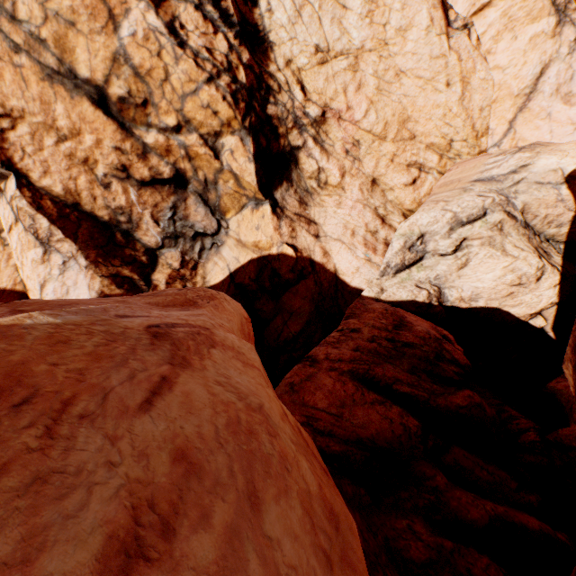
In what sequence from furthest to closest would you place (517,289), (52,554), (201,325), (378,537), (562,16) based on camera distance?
(562,16)
(517,289)
(378,537)
(201,325)
(52,554)

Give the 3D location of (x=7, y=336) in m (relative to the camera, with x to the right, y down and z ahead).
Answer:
(-1.81, 0.31, 1.86)

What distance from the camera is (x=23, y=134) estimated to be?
13.2 metres

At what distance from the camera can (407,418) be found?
7434 mm

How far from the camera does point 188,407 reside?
1.76 metres

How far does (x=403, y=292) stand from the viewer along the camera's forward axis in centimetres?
1245

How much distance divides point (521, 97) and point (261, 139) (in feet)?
43.0

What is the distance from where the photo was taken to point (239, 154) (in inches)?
553

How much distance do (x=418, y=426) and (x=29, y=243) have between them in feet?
58.1

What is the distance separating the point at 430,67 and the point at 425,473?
18159mm

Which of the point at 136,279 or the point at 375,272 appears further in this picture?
the point at 136,279

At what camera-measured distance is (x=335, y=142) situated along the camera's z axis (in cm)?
1541

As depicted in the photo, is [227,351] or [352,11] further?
[352,11]

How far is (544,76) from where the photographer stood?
1364 cm

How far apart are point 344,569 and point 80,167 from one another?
1803 cm

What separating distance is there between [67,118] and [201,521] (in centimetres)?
1745

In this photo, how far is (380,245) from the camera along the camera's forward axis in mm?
14672

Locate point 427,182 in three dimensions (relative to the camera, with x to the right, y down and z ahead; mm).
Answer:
(7509, -5674, 15453)

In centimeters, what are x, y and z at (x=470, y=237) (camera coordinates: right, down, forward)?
(750, -209, 1186)

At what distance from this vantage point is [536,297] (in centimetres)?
1145

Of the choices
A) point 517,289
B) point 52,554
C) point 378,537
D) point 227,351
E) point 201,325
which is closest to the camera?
point 52,554

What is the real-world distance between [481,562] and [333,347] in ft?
19.6
